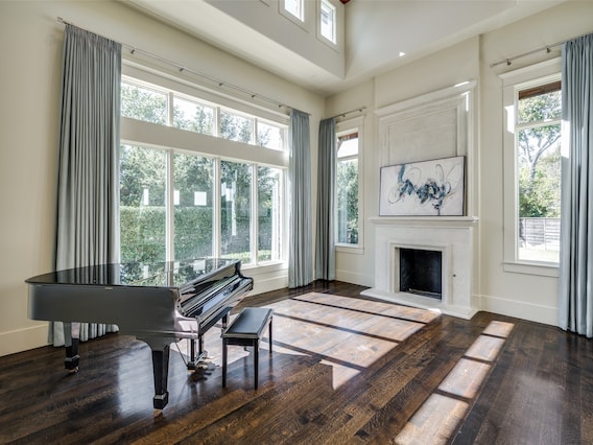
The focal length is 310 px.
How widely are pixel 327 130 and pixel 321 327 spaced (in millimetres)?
3950

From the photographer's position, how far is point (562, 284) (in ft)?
11.6

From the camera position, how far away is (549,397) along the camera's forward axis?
2.21 meters

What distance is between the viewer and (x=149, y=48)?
3.81 m

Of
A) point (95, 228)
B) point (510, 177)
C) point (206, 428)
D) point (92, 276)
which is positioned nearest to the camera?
point (206, 428)

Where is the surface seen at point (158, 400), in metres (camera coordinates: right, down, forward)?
(-0.91, 1.18, 2.02)

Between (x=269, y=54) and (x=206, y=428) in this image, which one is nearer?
(x=206, y=428)

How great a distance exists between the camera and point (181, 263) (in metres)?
3.01

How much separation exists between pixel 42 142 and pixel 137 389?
8.55 ft

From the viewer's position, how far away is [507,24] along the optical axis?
13.4 feet

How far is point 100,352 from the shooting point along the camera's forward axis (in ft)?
9.66

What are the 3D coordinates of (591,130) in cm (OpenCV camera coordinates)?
(319, -100, 330)

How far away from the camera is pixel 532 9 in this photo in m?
3.80

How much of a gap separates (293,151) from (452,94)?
265 centimetres

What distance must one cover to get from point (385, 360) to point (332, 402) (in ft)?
2.79

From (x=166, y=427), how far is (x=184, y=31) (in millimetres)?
4502

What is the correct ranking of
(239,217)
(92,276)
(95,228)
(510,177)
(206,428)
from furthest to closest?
(239,217), (510,177), (95,228), (92,276), (206,428)

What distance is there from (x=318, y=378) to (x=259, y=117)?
4191 millimetres

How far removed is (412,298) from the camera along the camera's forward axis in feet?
15.6

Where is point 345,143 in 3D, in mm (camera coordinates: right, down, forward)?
(967, -1569, 6070)

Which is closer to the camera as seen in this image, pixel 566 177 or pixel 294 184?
pixel 566 177

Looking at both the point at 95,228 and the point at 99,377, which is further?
the point at 95,228

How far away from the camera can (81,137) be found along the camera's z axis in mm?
3203
